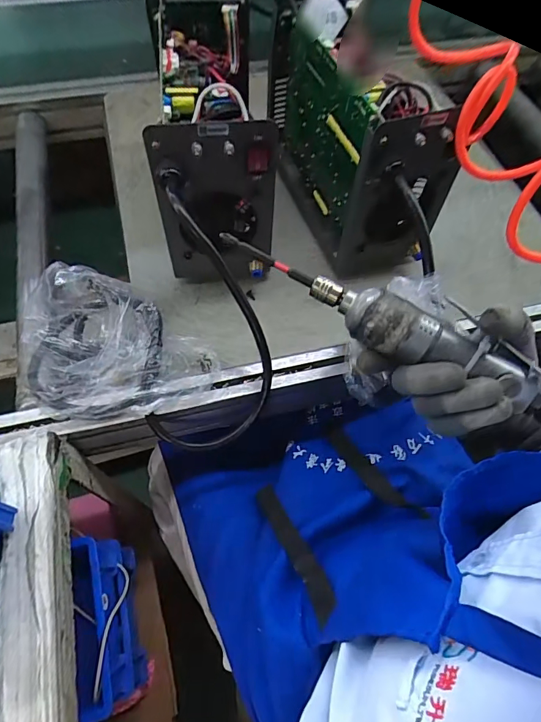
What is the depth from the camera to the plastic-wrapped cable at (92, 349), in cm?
47.8
